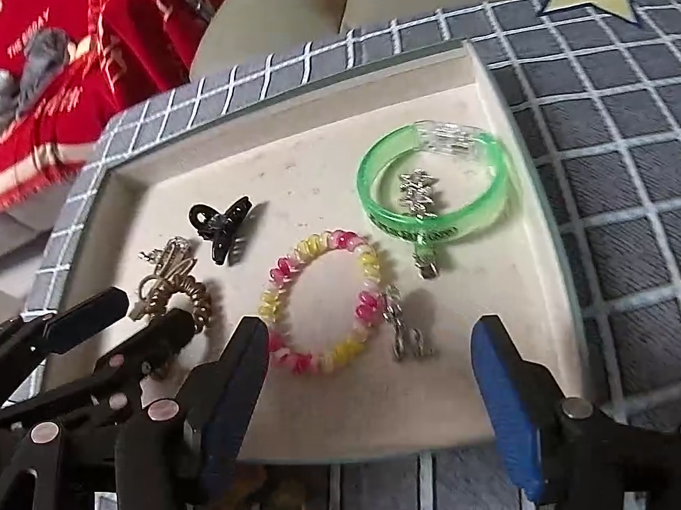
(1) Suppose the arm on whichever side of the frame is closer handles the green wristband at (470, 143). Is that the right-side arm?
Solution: yes
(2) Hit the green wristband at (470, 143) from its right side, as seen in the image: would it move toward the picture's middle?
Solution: yes
